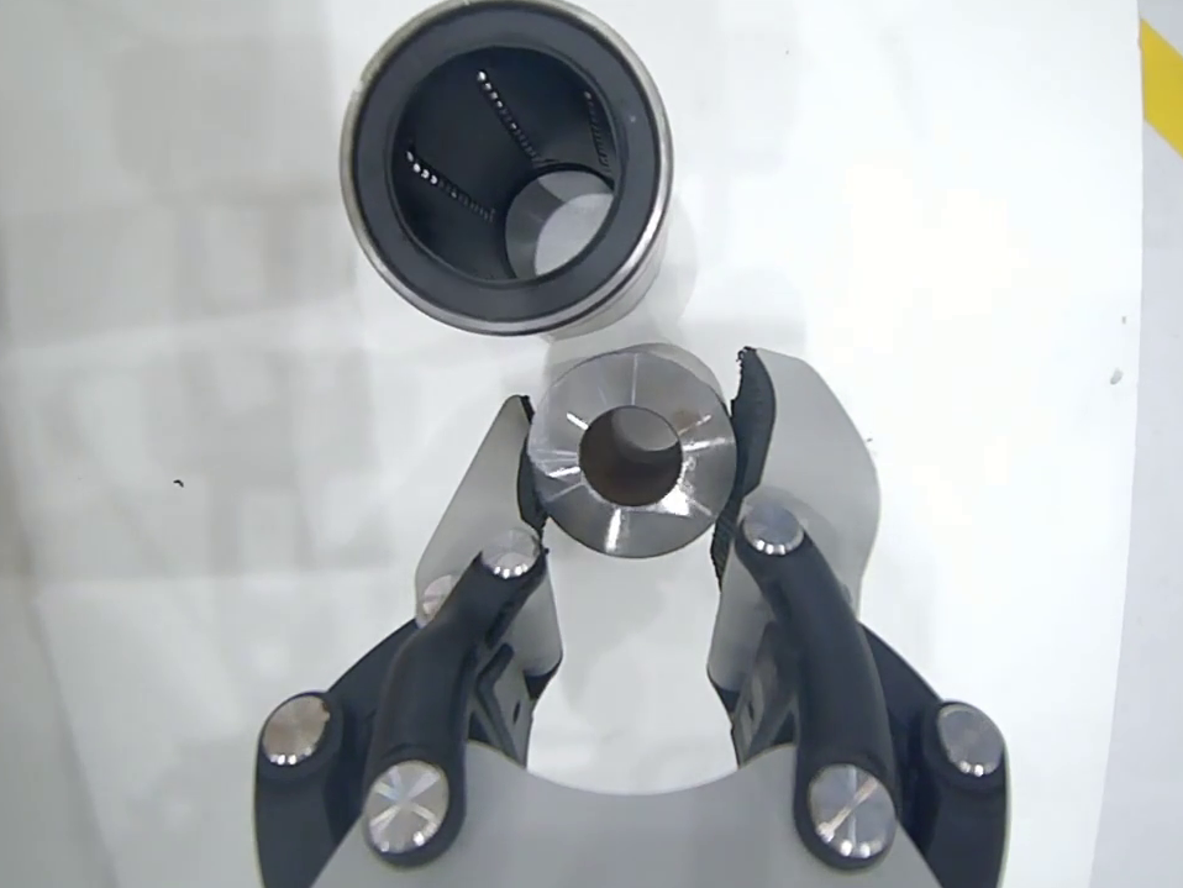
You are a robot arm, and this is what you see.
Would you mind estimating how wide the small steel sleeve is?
~0.036 m.
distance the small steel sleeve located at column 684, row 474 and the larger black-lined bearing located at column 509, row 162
~0.085 m.
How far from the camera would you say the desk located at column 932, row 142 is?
~0.150 m.
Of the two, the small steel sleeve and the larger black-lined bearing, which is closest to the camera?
The small steel sleeve.
